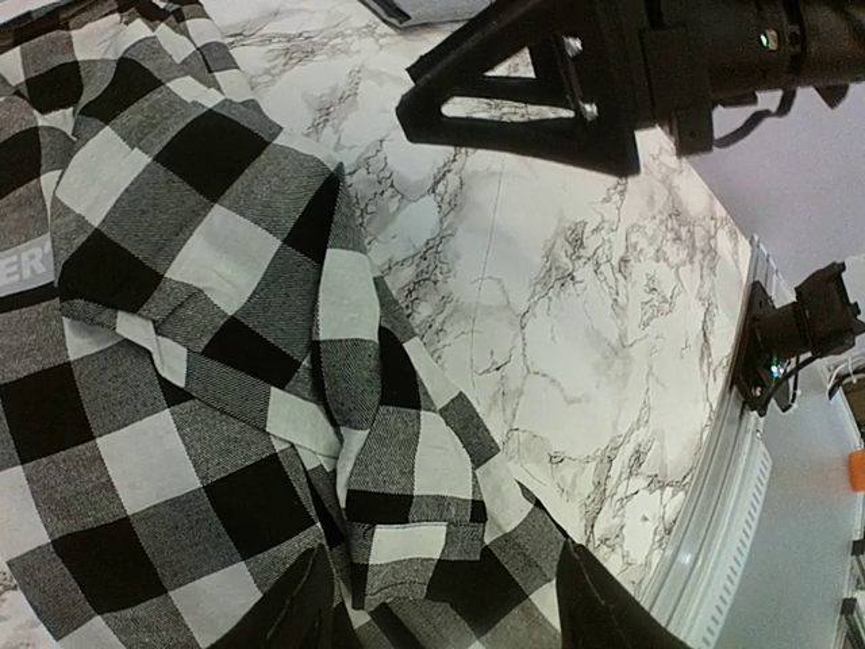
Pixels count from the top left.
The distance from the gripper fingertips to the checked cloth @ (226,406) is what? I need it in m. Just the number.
0.128

